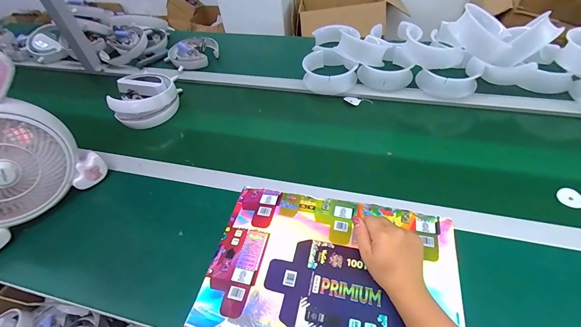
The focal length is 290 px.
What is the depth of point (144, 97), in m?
0.739
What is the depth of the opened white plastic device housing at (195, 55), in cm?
89.7
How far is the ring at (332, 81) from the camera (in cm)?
77.1
